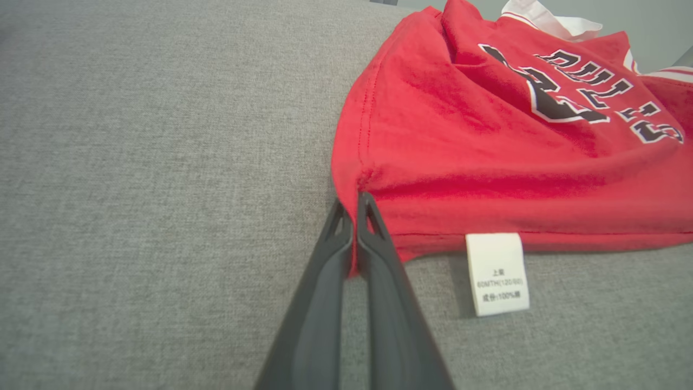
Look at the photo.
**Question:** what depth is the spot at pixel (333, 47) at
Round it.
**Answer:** about 8 inches

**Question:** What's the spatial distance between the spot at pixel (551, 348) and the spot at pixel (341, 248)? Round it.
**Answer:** about 4 inches

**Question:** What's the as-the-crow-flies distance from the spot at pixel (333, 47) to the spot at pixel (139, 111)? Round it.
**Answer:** about 5 inches

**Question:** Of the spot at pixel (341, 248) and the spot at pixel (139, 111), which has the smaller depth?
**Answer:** the spot at pixel (341, 248)

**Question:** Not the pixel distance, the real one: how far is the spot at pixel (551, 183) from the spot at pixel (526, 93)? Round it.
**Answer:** about 3 inches

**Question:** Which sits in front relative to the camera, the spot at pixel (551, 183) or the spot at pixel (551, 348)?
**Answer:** the spot at pixel (551, 348)

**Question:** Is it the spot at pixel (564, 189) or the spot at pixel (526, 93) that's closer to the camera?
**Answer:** the spot at pixel (564, 189)

